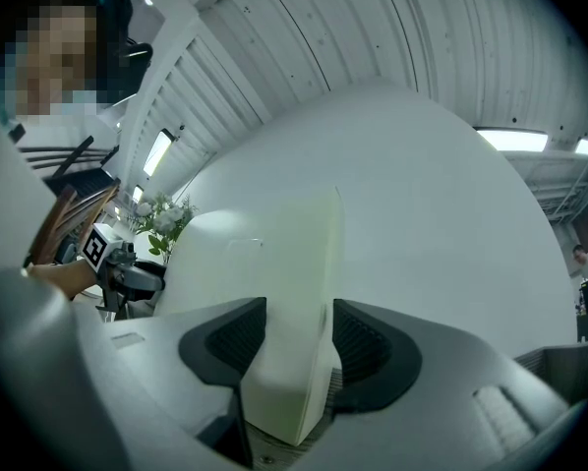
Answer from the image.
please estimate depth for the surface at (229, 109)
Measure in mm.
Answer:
~1183 mm
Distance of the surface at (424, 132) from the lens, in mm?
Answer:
~237 mm
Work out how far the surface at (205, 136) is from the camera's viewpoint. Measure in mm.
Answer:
~1478 mm
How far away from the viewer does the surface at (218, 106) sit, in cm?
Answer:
~115.9 cm
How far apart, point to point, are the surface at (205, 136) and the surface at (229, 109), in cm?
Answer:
~52.3 cm
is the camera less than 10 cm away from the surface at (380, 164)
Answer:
no
